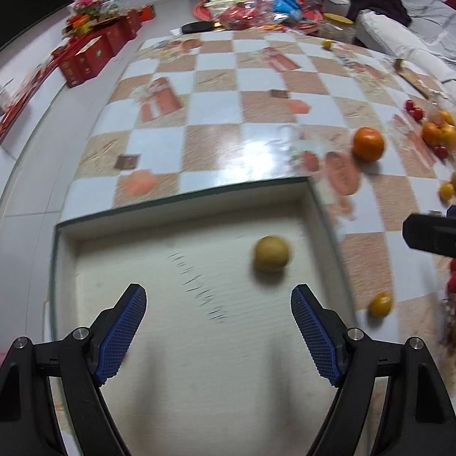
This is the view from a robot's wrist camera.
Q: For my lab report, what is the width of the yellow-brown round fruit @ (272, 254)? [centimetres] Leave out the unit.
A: 2.6
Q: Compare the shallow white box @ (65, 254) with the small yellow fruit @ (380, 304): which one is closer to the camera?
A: small yellow fruit
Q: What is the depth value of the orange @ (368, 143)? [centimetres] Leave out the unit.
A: 18.3
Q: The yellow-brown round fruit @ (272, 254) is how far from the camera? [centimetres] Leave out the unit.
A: 14.9
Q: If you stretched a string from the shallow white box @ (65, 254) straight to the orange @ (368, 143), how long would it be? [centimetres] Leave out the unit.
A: 30.1
